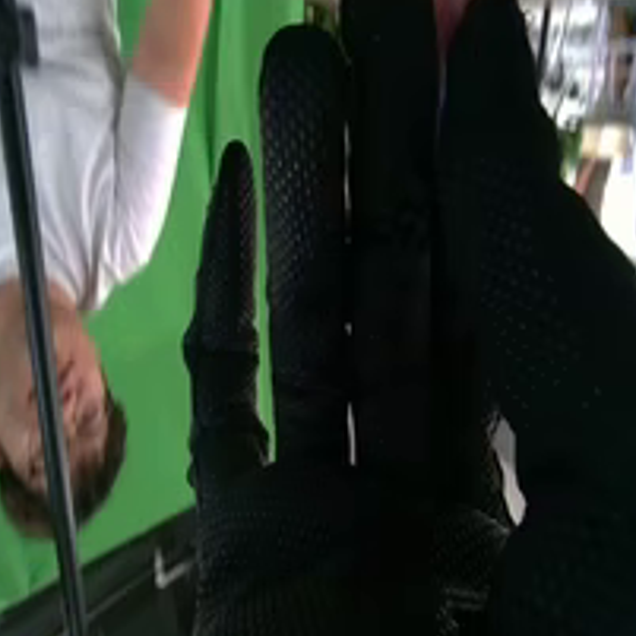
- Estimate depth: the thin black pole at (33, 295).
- 0.348 meters
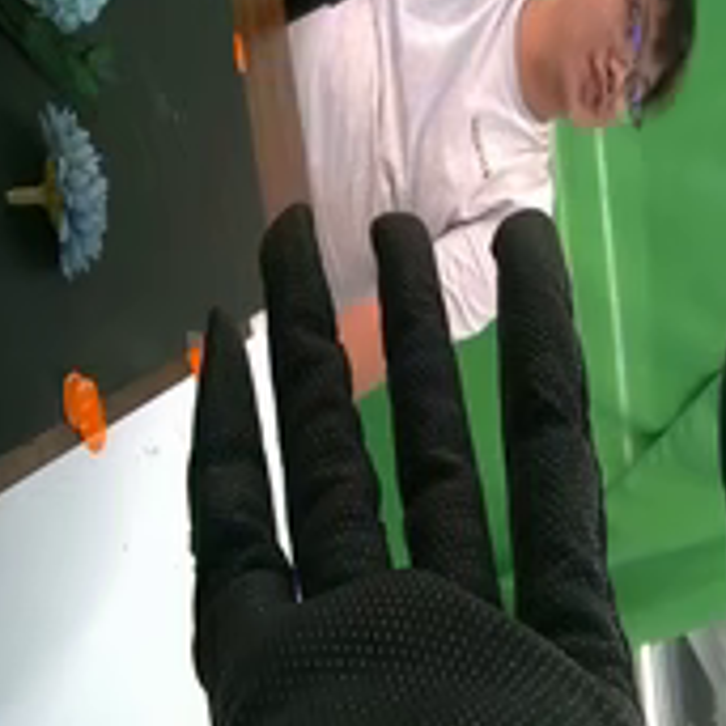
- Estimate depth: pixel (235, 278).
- 0.341 meters
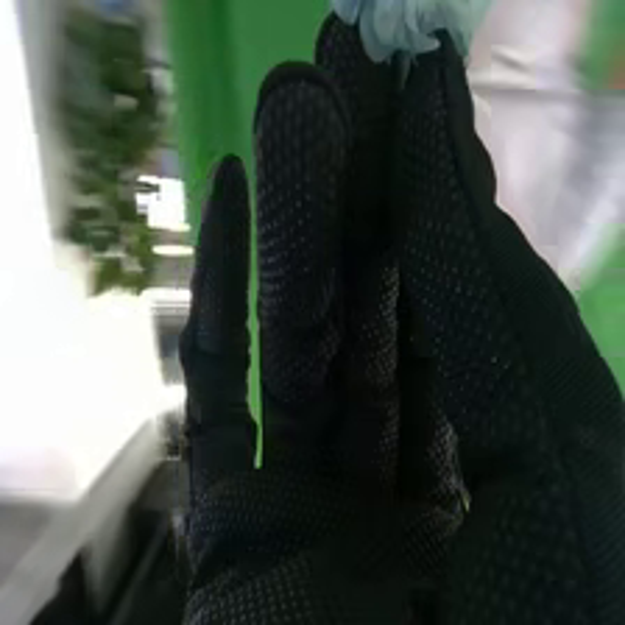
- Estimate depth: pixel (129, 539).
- 2.637 meters
